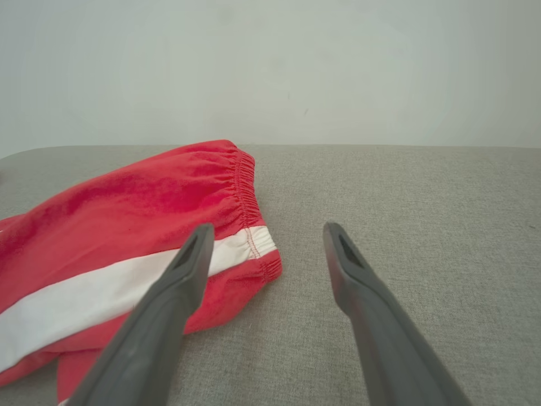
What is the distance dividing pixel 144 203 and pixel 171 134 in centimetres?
48.6

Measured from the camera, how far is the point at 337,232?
3.88 inches

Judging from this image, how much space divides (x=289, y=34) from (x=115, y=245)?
1.461 feet

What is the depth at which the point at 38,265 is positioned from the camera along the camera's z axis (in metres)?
0.167

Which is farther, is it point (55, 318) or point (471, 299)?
point (471, 299)

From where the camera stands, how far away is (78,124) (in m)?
0.670

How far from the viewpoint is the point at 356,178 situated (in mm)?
293

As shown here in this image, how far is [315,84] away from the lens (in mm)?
494

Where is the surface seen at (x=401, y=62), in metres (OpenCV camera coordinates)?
(0.215, -0.230, 0.441)

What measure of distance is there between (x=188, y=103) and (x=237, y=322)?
51.1cm

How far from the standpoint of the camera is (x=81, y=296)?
0.143 meters

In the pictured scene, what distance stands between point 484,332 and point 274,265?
0.129 metres

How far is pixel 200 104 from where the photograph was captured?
56.9 centimetres

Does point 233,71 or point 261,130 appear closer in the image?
point 233,71

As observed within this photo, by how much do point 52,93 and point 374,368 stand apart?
0.839m

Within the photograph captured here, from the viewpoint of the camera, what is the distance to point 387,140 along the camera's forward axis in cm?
51.9

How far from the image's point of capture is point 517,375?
13.4 cm

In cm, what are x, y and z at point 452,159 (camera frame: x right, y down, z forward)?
(21.6, -5.1, 31.9)

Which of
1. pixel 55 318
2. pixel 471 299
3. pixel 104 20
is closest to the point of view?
pixel 55 318

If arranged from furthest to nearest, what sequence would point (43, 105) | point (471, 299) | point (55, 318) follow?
point (43, 105)
point (471, 299)
point (55, 318)

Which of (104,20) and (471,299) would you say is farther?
(104,20)

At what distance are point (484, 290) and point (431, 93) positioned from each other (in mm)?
397

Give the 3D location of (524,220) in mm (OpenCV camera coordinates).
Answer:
(213, 15, 220)
